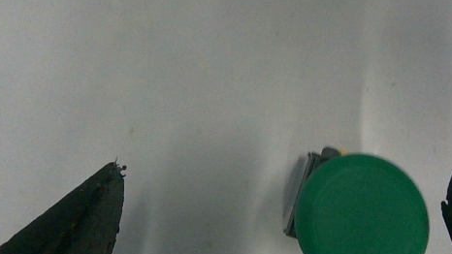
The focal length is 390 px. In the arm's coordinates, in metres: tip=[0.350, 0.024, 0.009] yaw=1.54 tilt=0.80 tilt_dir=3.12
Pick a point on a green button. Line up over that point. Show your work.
Green button: pixel (362, 222)
Spot straight below the gripper: (267, 187)
Gap right in the picture: about 0.023 m
Gap up in the picture: about -0.011 m
Picture right, in the arm's axes = (cos(yaw), sin(yaw)) = (cos(1.54), sin(1.54)) = (0.031, 1.000)
Picture up, in the arm's axes = (-sin(yaw), cos(yaw)) = (-1.000, 0.031)
Move = gap right * picture right + gap up * picture up = 0.023 * (0.031, 1.000) + (-0.011) * (-1.000, 0.031) = (0.012, 0.023) m
Target = tip + move = (0.350, 0.024) + (0.012, 0.023) = (0.362, 0.047) m
Distance to move = sqrt(0.012^2 + 0.023^2) = 0.026 m
Lined up already (within 0.02 m)? 0.026 >= 0.02, so no
